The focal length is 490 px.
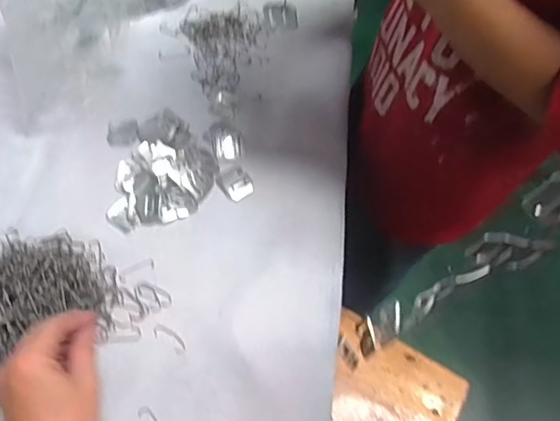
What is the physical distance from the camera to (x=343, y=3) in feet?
2.770

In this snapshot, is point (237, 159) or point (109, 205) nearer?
point (109, 205)

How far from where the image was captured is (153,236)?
56.8cm

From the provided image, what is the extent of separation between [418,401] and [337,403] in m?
0.117

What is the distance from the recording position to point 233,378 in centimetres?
50.3

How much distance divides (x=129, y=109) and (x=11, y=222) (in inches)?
8.64

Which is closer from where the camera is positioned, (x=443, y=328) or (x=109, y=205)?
(x=109, y=205)

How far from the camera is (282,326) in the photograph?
543 millimetres

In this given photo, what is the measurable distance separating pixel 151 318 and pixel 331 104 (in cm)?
38.9

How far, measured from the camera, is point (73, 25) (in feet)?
2.179

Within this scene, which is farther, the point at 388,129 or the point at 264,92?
the point at 264,92

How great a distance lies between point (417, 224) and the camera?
0.744 m

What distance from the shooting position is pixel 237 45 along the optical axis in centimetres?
76.3

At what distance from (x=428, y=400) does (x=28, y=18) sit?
761mm

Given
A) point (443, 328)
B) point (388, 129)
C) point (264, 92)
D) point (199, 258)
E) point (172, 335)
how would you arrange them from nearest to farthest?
point (172, 335)
point (199, 258)
point (388, 129)
point (264, 92)
point (443, 328)

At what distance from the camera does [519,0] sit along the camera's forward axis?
434 millimetres

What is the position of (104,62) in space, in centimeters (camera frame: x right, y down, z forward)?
(-25.9, -21.7, 67.9)

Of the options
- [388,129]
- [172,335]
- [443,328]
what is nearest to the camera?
[172,335]

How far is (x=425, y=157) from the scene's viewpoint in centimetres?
61.8

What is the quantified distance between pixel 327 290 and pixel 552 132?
0.268 metres

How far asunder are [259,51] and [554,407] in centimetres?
125.0

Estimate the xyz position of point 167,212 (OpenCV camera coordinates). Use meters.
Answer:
(-0.140, 0.002, 0.581)

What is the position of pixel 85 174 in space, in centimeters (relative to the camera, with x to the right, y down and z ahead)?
(-25.1, -4.6, 59.5)
